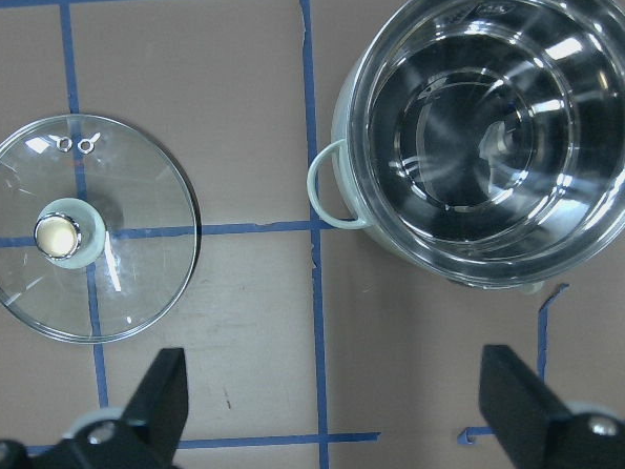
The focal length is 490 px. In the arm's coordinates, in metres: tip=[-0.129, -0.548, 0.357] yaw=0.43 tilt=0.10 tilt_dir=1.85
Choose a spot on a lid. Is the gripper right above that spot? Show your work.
Lid: at (84, 218)
Going straight down, the gripper lands at: (311, 242)
Gap right in the image ~ -0.215 m
Gap up in the image ~ 0.030 m
Image right, in the arm's axes = (cos(yaw), sin(yaw)) = (cos(0.43), sin(0.43)) = (0.909, 0.417)
Image up, in the arm's axes = (-sin(yaw), cos(yaw)) = (-0.417, 0.909)
Move = gap right * image right + gap up * image up = -0.215 * (0.909, 0.417) + 0.030 * (-0.417, 0.909) = (-0.208, -0.062) m
New position = tip + move = (-0.129, -0.548) + (-0.208, -0.062) = (-0.337, -0.610) m
Length of the move = sqrt((-0.208)**2 + (-0.062)**2) = 0.217 m
Lined up (within 0.02 m)? 0.217 >= 0.02, so no
